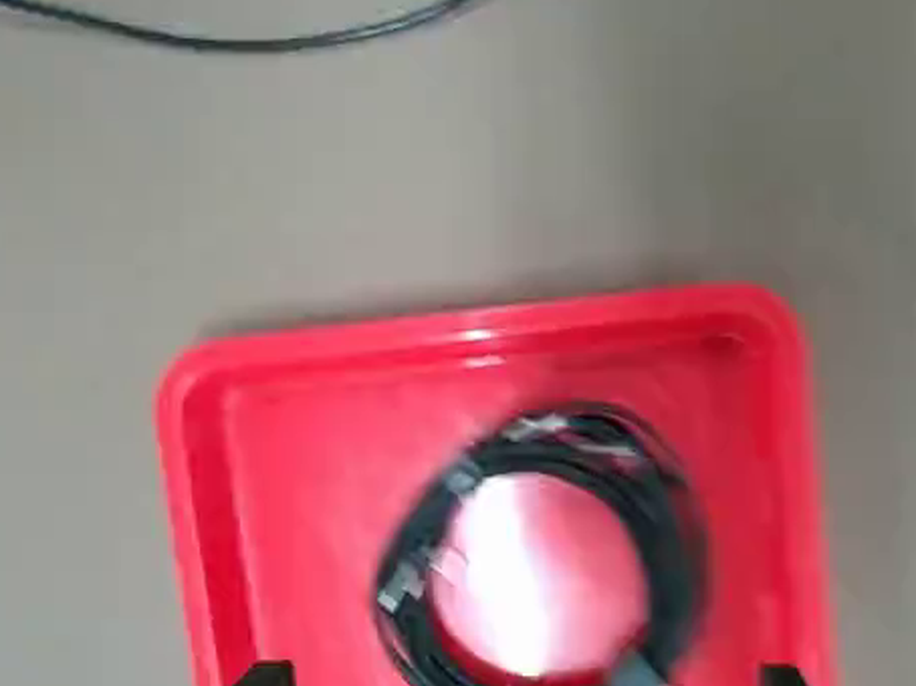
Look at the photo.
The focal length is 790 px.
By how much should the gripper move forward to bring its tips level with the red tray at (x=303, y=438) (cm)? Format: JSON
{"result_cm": 26.9}
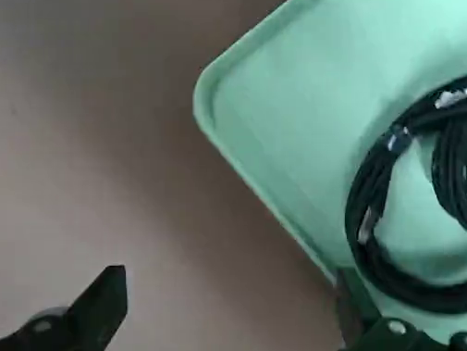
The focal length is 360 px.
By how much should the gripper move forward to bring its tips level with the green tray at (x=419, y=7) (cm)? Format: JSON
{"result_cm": 14.1}
